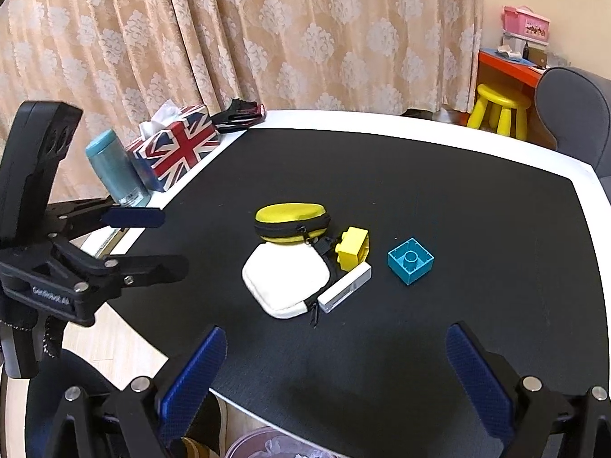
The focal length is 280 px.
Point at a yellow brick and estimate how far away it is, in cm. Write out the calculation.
Location: (354, 247)
Edges: (344, 270), (359, 227)
Size in the image = sqrt((359 - 344)^2 + (270 - 227)^2) = 46 px
Real size ≈ 4.4 cm
Distance = focal length * real size / size in the image = 280 * 4.4 / 46 = 26.8 cm
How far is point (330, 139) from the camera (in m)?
0.460
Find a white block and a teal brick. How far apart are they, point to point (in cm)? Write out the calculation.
White block: at (344, 292), depth ≈ 24.9 cm
Teal brick: at (410, 260), depth ≈ 25.9 cm
Difference in the image plane ≈ 7.0 cm
Depth difference = 25.9 - 24.9 = 1.0 cm
Straight-line distance = sqrt(difference in the image plane^2 + depth difference^2) = sqrt(7.0^2 + 1.0^2) = 7.1 cm
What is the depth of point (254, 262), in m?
0.270
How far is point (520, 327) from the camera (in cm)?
20.9
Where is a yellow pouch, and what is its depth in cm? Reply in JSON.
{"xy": [291, 222], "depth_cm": 25.6}
